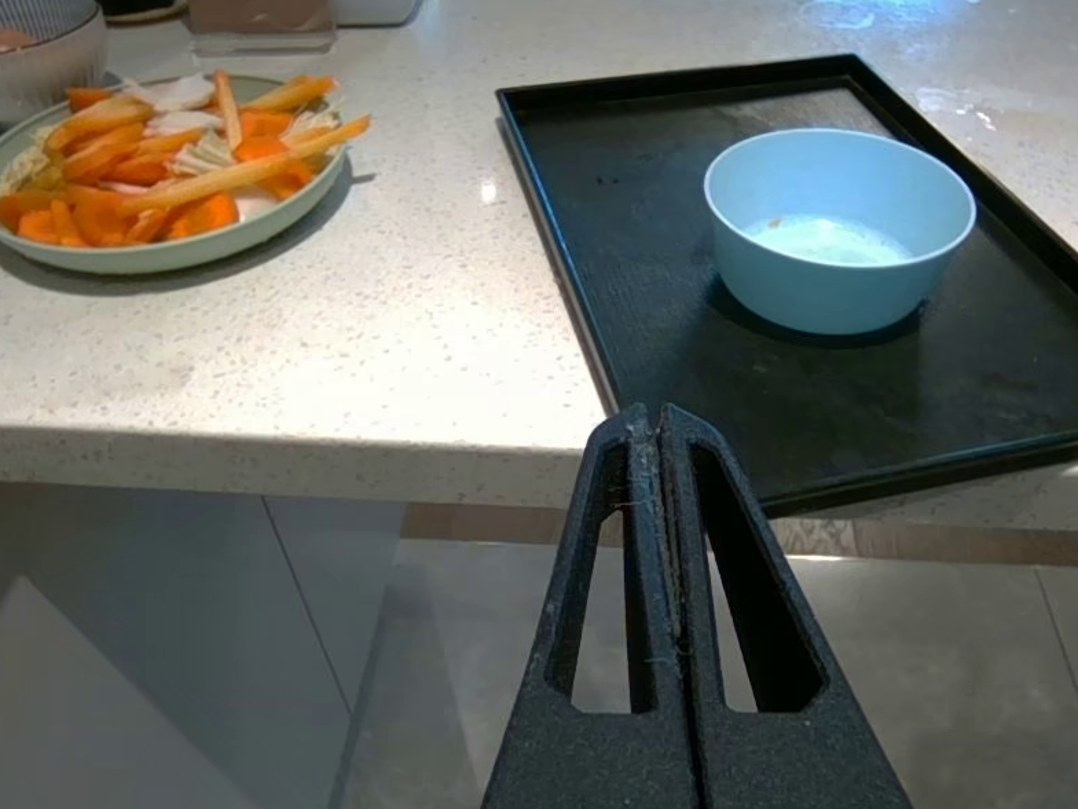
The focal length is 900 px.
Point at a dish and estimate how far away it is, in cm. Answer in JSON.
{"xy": [145, 191], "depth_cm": 45.2}
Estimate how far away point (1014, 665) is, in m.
1.238
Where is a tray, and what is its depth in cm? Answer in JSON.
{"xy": [1025, 377], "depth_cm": 38.9}
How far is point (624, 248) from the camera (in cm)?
45.9
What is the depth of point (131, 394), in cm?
39.3
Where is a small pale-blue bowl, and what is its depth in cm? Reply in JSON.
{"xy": [842, 208], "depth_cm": 45.5}
